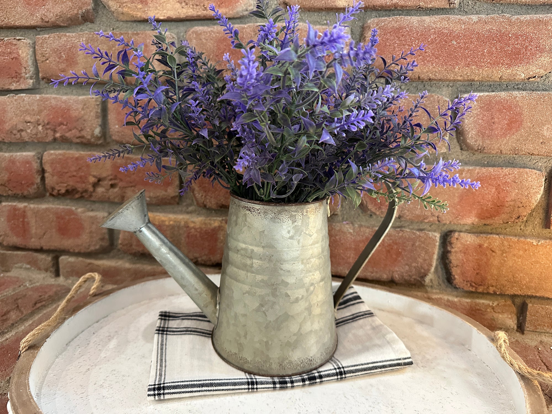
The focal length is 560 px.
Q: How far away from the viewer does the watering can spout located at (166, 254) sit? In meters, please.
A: 0.514
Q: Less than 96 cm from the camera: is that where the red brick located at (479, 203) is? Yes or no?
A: yes
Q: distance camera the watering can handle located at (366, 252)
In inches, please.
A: 21.4
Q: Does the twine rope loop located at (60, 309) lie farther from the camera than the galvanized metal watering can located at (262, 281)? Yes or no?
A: yes
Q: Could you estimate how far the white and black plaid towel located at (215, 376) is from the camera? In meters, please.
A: 0.497
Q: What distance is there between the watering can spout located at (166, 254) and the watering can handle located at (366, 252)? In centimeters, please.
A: 19.0
